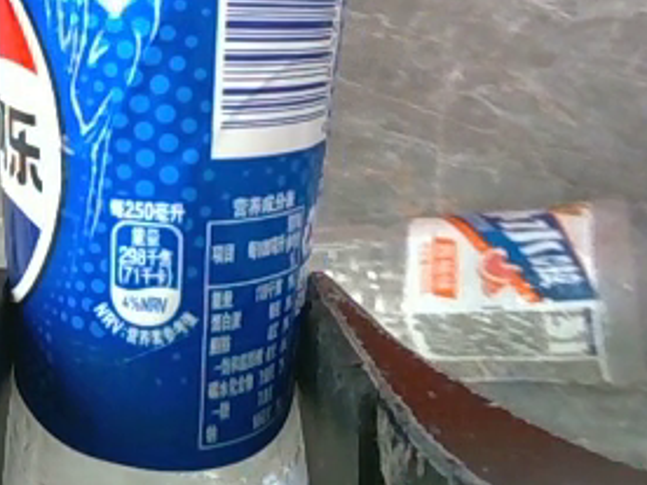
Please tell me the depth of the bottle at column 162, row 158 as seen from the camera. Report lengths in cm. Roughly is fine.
I'd estimate 11 cm.

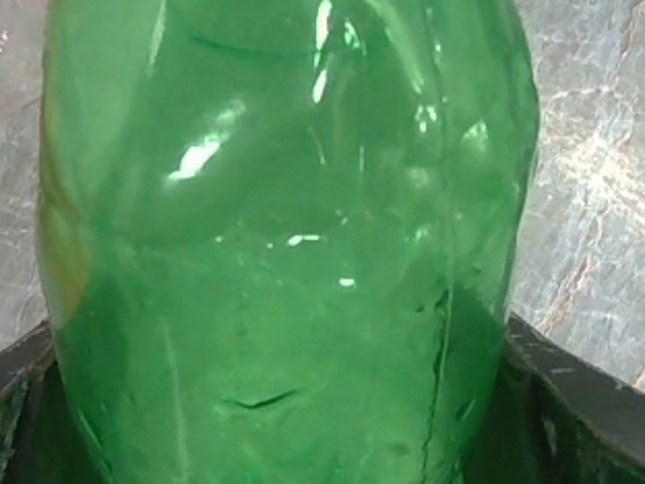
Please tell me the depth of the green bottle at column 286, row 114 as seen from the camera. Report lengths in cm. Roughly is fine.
I'd estimate 7 cm.

